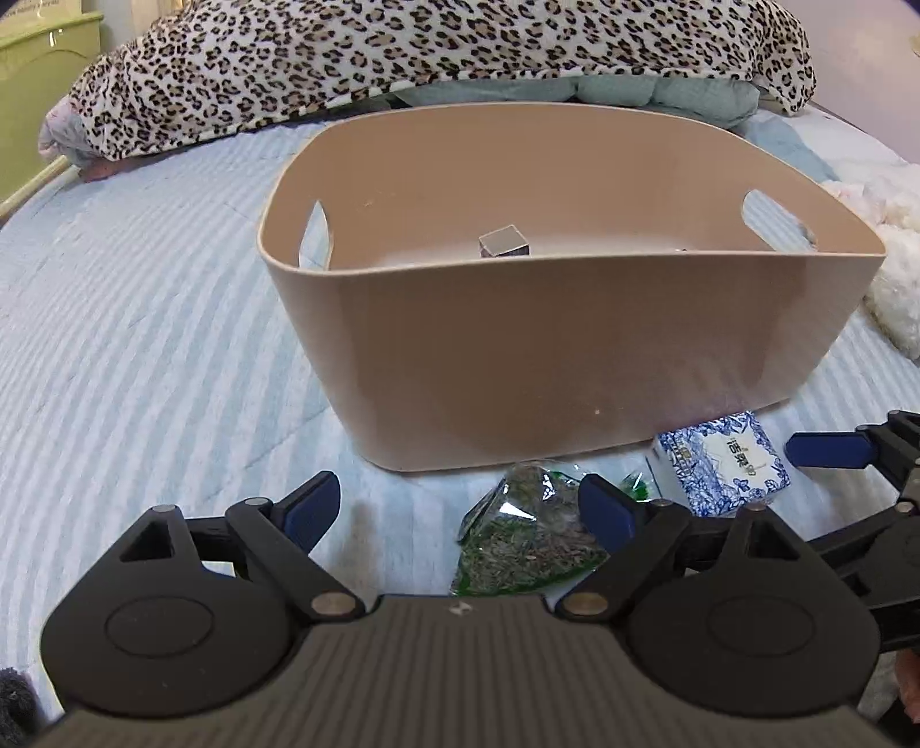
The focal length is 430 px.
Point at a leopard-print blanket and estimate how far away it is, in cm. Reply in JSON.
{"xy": [403, 64], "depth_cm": 50.7}
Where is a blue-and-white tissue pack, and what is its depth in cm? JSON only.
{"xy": [725, 461], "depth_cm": 16.5}
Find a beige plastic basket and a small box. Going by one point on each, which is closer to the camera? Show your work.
Beige plastic basket: at (575, 357), depth ≈ 13.1 cm
Small box: at (505, 242), depth ≈ 23.3 cm
Depths: 13.1 < 23.3
Answer: beige plastic basket
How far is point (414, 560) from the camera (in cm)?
16.3
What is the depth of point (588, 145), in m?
0.263
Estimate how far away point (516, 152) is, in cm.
26.3
